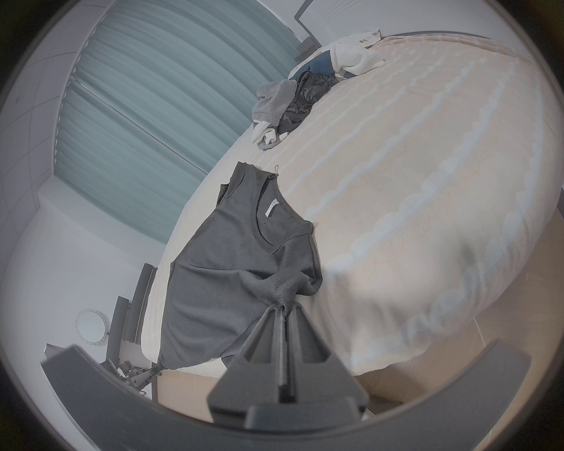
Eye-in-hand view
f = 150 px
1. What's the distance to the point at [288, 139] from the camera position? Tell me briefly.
Maybe 36.3cm.
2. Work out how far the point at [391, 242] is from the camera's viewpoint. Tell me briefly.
That's 10.6cm.
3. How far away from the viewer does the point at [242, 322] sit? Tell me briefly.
About 15.8cm from the camera.
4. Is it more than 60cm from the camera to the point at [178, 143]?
yes
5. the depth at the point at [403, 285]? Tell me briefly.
Looks like 8.7cm.
